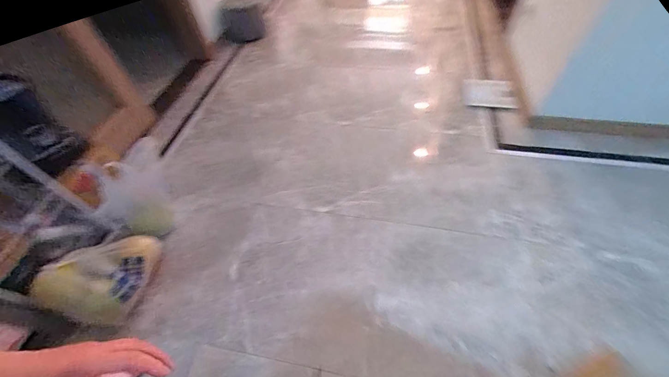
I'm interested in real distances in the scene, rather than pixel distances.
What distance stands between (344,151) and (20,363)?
1.346m

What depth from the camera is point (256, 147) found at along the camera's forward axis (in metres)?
1.489

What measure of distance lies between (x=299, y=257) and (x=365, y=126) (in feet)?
2.790

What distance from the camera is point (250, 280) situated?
113.0cm

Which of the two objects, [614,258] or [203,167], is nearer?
[614,258]

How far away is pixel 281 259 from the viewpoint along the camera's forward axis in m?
1.164

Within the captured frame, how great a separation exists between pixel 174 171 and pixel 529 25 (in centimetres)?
204.7

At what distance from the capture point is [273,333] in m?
1.006

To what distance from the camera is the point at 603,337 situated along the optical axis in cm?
89.7

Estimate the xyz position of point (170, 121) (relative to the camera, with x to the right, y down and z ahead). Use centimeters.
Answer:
(-90.5, -37.1, 156.7)

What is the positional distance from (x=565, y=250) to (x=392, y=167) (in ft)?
2.530

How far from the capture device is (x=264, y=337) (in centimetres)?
100.0

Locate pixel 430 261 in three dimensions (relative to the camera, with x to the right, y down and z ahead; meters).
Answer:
(0.382, 0.290, 1.132)

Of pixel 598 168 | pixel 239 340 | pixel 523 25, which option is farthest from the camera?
pixel 523 25

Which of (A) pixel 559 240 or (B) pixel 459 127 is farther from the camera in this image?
(B) pixel 459 127

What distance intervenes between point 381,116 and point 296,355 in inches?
49.50

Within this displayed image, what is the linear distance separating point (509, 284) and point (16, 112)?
1730mm

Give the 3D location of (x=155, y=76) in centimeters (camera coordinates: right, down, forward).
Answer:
(-104.4, -65.1, 165.5)

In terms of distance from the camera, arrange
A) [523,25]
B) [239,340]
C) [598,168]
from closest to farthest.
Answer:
[239,340] < [598,168] < [523,25]

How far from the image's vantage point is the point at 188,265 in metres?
1.188

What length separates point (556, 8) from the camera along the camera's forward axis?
4.818ft

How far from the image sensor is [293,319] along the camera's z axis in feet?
3.375

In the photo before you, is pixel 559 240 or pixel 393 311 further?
pixel 559 240
